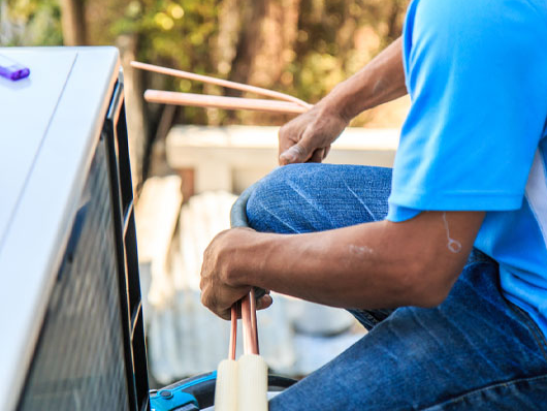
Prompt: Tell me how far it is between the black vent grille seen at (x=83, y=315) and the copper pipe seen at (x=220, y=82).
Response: ~0.77 metres

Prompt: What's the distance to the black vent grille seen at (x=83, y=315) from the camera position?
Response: ~1.20 metres

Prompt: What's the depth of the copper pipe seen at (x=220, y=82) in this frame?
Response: ~1.88 metres

